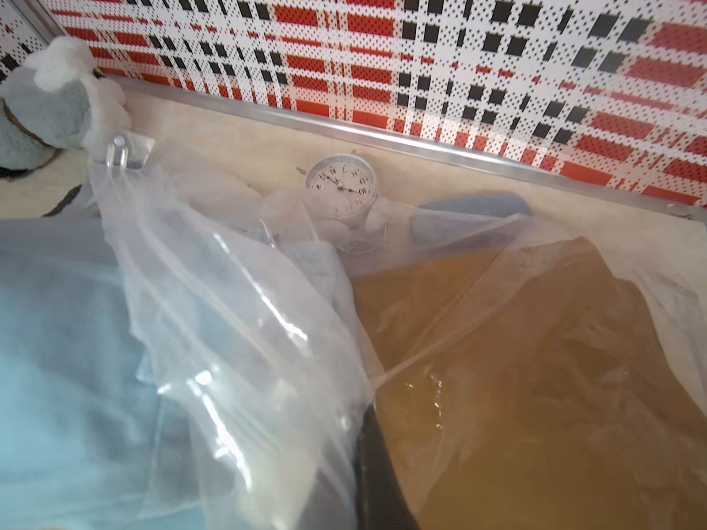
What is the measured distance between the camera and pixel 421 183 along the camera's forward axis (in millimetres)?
477

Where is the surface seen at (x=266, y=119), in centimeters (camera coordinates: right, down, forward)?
(-16.8, -26.1, 56.4)

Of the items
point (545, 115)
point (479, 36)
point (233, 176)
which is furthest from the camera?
point (233, 176)

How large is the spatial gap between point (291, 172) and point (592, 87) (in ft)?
1.41

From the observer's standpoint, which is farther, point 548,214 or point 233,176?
point 233,176

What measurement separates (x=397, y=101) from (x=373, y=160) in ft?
0.32

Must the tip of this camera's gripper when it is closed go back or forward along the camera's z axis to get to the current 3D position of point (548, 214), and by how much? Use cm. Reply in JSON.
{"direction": "forward", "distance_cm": 34.9}

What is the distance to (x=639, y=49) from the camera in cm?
33.7

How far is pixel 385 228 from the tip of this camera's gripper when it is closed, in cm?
33.6

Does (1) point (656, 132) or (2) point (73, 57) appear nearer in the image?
(1) point (656, 132)

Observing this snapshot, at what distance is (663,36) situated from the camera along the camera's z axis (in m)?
0.32

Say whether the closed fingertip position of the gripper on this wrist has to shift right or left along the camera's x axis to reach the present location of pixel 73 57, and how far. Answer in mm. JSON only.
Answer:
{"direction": "left", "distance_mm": 449}

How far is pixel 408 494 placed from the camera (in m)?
0.19

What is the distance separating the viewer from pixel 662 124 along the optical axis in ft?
1.28

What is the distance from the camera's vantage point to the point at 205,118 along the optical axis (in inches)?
22.24

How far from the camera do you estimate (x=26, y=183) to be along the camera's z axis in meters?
0.50

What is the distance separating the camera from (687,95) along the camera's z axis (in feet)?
1.17

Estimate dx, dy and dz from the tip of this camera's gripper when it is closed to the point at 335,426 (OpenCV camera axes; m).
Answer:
(-0.004, -0.007, -0.012)

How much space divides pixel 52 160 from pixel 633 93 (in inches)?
35.56

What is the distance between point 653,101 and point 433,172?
273mm

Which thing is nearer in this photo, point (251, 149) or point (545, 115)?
point (545, 115)

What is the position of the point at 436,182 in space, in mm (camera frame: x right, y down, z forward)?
(132, -124, 477)

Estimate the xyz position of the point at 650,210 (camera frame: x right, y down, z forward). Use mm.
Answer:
(452, -78, 457)

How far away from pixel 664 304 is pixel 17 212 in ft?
3.12

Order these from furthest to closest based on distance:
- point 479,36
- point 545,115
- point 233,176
point 233,176
point 545,115
point 479,36

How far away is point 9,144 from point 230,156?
332 millimetres

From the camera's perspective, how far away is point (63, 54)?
17.90 inches
